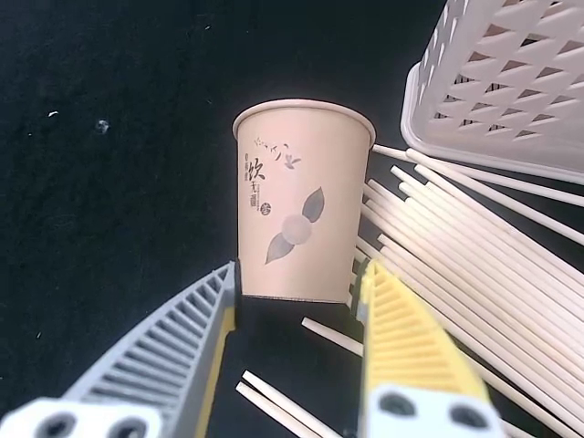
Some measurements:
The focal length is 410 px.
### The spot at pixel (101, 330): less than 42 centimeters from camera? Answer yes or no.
yes

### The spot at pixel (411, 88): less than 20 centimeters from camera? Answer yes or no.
no

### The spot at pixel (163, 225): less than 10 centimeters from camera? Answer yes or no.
no

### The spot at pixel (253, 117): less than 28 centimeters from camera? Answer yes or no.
yes

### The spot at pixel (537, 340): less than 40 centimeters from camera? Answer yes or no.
yes

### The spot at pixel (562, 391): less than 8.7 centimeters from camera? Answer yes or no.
no

